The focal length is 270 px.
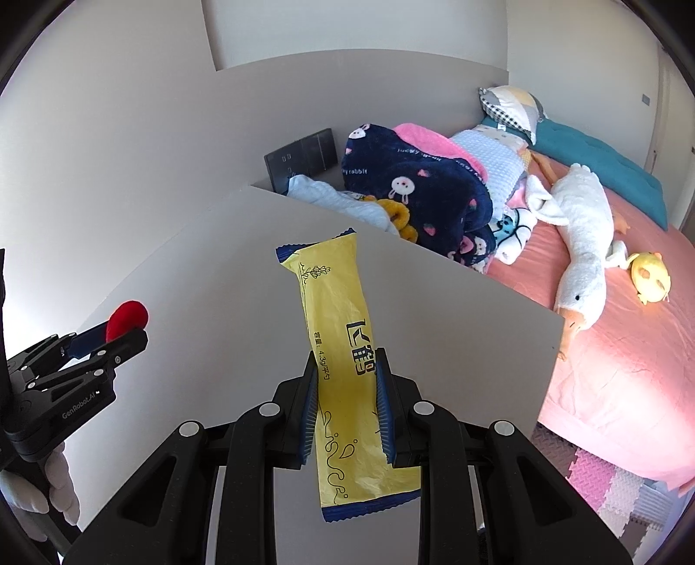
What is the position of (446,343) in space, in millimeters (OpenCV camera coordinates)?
(77, 40, 194)

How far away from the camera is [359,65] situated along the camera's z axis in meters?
0.435

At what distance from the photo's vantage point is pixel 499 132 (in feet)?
3.378

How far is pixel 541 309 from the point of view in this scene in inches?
7.83

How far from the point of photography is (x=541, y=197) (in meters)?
0.628

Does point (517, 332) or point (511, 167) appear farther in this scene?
point (511, 167)

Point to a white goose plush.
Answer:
(582,235)

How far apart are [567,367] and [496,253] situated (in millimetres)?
356

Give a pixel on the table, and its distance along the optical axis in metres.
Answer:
(196, 296), 0.257 metres

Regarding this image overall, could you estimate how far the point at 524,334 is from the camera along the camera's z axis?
188mm

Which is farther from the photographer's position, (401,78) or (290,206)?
(401,78)

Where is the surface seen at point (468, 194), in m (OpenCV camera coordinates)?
(0.196, -0.158, 0.377)

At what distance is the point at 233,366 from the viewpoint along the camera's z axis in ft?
0.656

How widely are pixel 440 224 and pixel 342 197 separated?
0.176 metres

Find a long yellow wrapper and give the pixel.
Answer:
(343, 330)

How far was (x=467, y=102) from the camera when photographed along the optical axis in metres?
0.962

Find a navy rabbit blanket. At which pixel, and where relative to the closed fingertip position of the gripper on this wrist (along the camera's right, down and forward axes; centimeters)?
(417, 191), offset (11.3, -19.9, 27.0)

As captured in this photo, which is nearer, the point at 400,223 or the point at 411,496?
the point at 411,496

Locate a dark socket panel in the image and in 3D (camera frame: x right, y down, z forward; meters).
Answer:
(302, 159), at (-0.086, -0.258, 0.466)

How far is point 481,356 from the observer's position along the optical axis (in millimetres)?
183

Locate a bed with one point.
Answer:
[617, 348]

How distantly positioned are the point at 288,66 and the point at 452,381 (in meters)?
0.516

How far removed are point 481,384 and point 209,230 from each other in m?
0.373
